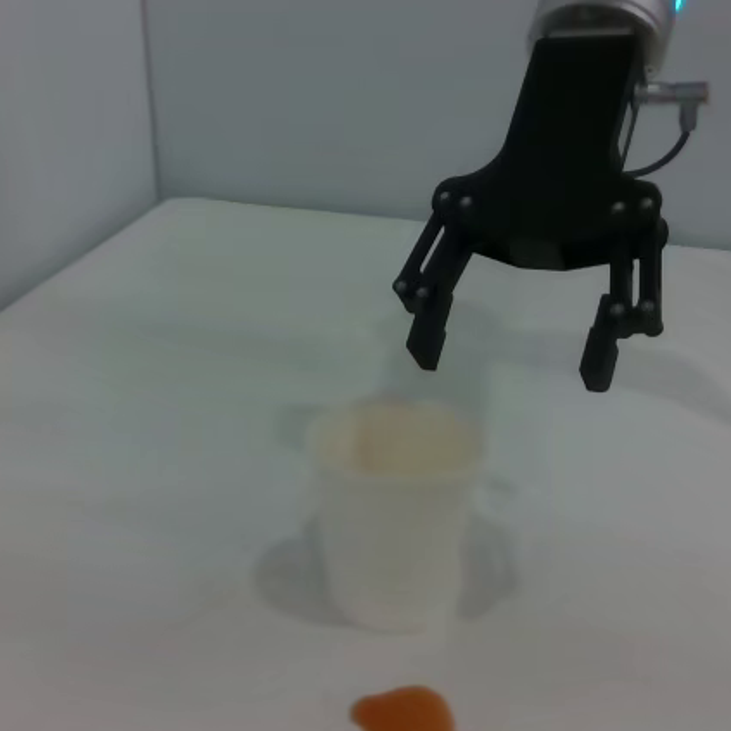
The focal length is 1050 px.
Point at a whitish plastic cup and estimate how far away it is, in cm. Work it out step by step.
Position in the image: (367, 540)
Opposite edges: (393, 401), (393, 629)
Size in pixels = 629 − 401 = 228 px
True size ≈ 9.8 cm
Distance = focal length × true size ÷ size in pixels = 1050 × 9.8 ÷ 228 = 45.1 cm
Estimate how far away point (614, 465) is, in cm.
57.0
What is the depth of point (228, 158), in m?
0.974
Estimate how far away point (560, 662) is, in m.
0.429
